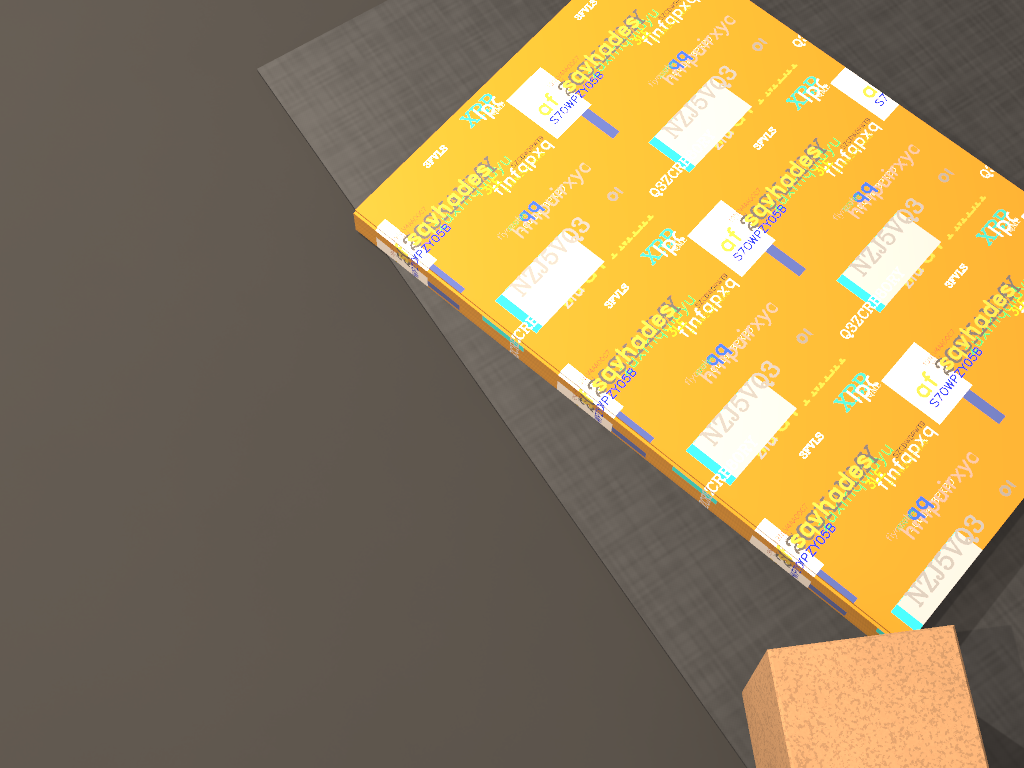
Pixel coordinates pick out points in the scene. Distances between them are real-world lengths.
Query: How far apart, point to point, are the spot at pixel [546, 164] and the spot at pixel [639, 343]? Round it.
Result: 8 cm
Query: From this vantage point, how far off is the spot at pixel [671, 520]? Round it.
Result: 57 cm
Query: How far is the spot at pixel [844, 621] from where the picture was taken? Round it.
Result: 56 cm
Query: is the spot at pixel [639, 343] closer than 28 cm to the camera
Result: no
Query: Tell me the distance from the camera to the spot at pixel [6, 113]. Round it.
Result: 63 cm
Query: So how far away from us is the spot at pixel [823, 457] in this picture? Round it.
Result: 57 cm
